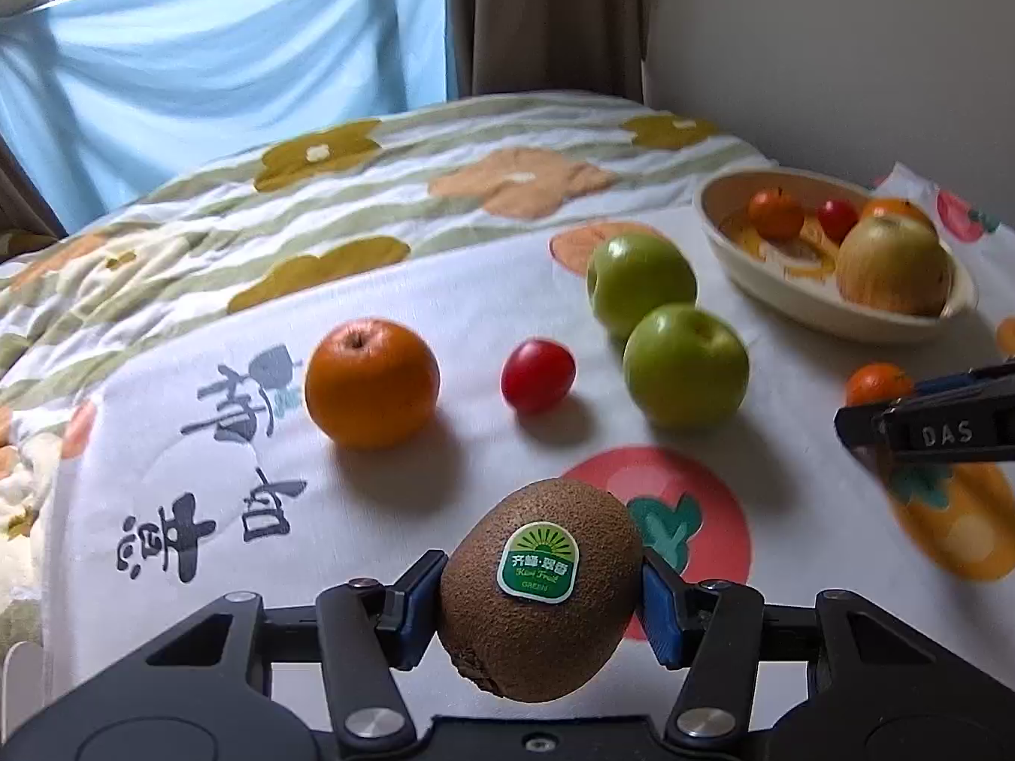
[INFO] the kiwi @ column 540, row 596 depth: 12 centimetres
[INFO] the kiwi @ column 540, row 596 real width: 4 centimetres
